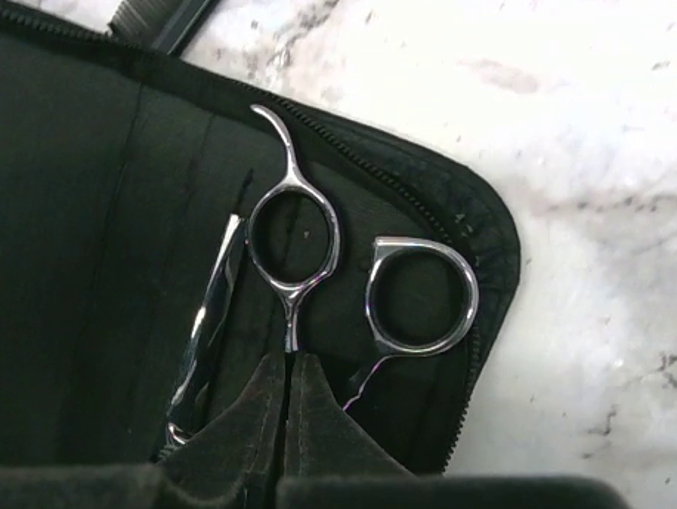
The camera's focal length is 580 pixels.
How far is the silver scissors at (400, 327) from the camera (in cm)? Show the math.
Actual size ≈ 2.2 cm
Endpoints: (367, 320), (460, 341)
Size in the image = √((460 − 367)² + (341 − 320)²) = 95 px
Distance = focal length × actual size ÷ size in the image = 580 × 2.2 ÷ 95 = 13.4 cm
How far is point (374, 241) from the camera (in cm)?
14.2
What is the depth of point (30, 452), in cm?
16.4
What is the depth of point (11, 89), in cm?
15.1
